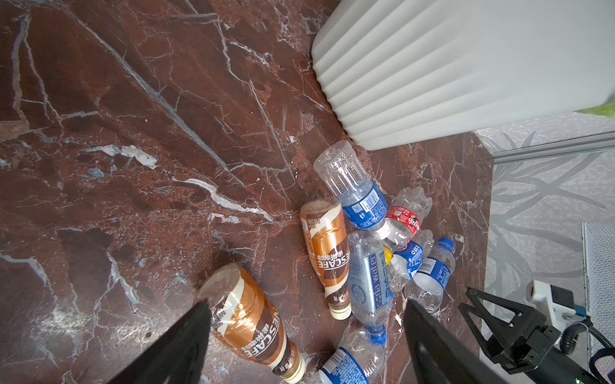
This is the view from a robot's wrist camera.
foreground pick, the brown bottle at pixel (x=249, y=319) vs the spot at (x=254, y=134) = brown bottle at pixel (x=249, y=319)
